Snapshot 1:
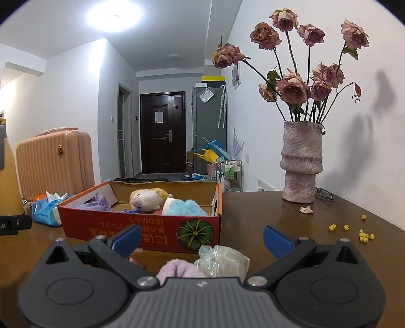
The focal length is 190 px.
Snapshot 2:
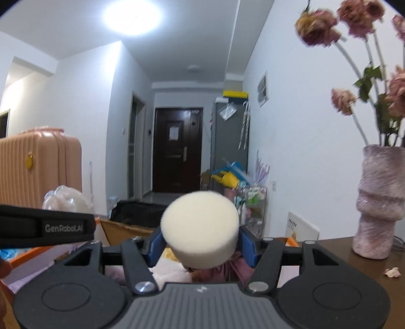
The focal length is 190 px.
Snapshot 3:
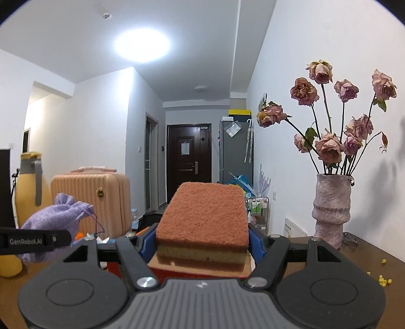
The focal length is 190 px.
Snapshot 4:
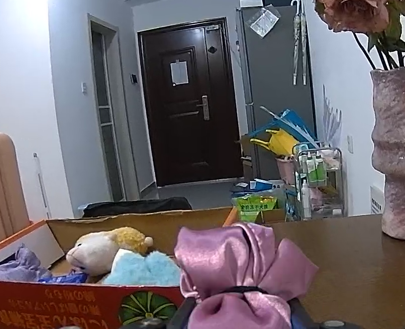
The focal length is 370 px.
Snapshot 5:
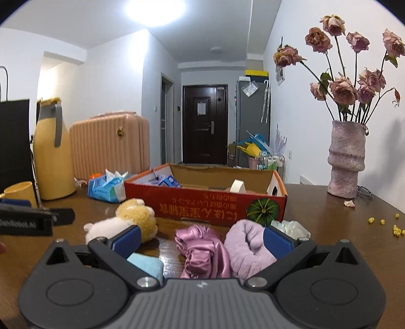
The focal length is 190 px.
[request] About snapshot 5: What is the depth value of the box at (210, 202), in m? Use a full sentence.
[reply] The box at (210, 202) lies at roughly 0.34 metres from the camera.
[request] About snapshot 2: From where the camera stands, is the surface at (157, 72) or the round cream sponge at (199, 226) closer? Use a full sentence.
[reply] Between the surface at (157, 72) and the round cream sponge at (199, 226), the one that comes first in depth is the round cream sponge at (199, 226).
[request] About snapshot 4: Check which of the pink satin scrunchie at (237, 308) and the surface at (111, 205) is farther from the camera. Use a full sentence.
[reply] Of the pink satin scrunchie at (237, 308) and the surface at (111, 205), the one farther from the camera is the surface at (111, 205).
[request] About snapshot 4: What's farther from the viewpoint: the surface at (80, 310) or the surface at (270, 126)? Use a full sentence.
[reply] Of the surface at (80, 310) and the surface at (270, 126), the one with the larger depth is the surface at (270, 126).
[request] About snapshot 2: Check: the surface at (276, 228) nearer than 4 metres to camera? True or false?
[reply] True.
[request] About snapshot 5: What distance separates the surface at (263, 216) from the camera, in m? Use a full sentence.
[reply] Relative to the camera, the surface at (263, 216) sits at a depth of 0.32 metres.
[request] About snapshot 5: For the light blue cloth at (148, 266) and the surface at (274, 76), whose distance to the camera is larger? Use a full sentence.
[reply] Comparing how far the light blue cloth at (148, 266) and the surface at (274, 76) are from the camera, the farther is the surface at (274, 76).
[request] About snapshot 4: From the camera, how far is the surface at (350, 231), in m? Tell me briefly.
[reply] The camera depth at the surface at (350, 231) is 0.53 metres.
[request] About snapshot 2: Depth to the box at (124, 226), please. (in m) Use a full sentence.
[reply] The box at (124, 226) lies at roughly 0.29 metres from the camera.
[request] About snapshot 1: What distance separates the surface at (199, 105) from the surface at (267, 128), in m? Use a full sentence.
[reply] Measured point to point, the surface at (199, 105) and the surface at (267, 128) are 1.86 metres apart.
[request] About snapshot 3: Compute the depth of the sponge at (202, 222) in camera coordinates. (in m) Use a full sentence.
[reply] The sponge at (202, 222) has a depth from the camera of 0.13 metres.
